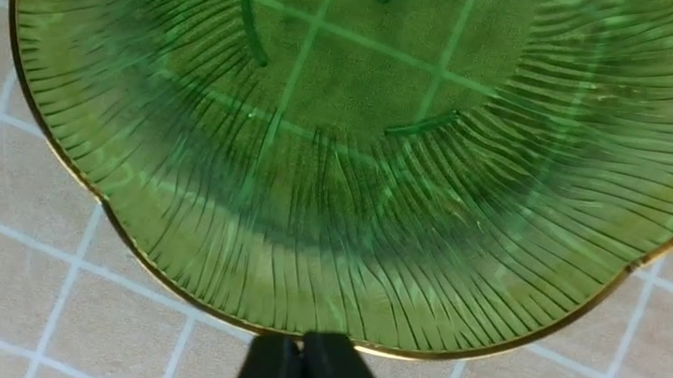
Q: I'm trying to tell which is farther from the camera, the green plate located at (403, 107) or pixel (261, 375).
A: green plate located at (403, 107)
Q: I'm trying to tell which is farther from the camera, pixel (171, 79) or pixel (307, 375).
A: pixel (171, 79)
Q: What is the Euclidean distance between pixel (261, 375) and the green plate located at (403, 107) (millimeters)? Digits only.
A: 222
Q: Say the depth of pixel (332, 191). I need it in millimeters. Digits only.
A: 314
